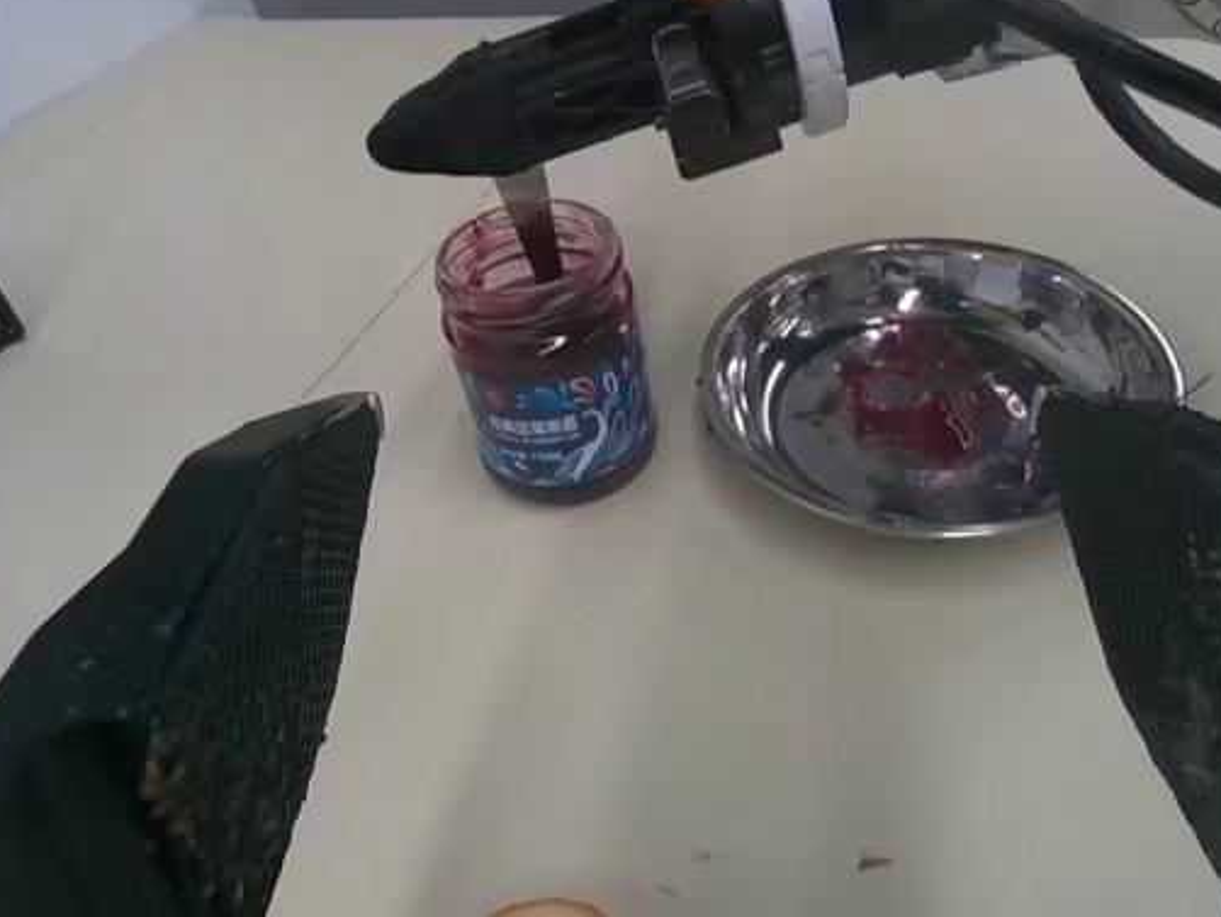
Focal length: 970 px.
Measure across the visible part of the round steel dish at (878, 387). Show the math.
Real size ~ 13.8 cm
Edge pixels: (699, 387), (1183, 387)
Size in pixels = 1183 - 699 = 484 px
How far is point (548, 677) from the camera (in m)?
0.249
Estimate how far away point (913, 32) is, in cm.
22.3
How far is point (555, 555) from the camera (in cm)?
28.3
